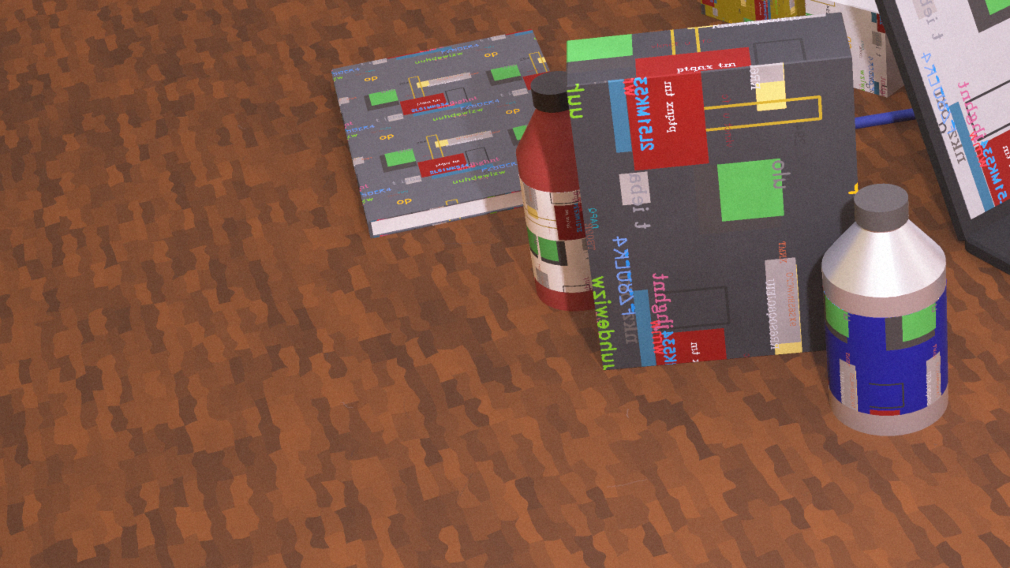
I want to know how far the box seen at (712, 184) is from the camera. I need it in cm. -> 124
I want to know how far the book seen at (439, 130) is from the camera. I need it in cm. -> 157
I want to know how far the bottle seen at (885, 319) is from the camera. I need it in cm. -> 118
